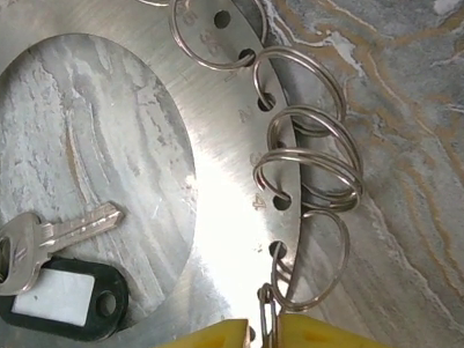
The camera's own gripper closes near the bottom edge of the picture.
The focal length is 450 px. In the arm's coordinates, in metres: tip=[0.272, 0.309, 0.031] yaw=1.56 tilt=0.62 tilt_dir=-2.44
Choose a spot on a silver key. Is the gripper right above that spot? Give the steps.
Silver key: at (24, 244)
Where the gripper would land: (287, 319)
Error right in the picture ≈ -0.088 m
Error up in the picture ≈ 0.014 m
Picture right, in the arm's axes = (cos(yaw), sin(yaw)) = (cos(1.56), sin(1.56)) = (0.011, 1.000)
Picture up, in the arm's axes = (-sin(yaw), cos(yaw)) = (-1.000, 0.011)
Move = error right × picture right + error up × picture up = -0.088 × (0.011, 1.000) + 0.014 × (-1.000, 0.011) = (-0.015, -0.088) m
New position = tip + move = (0.272, 0.309) + (-0.015, -0.088) = (0.257, 0.221) m
Distance to move = √((-0.015)² + (-0.088)²) = 0.089 m
Lined up (within 0.02 m)? 0.089 ≥ 0.02, so no
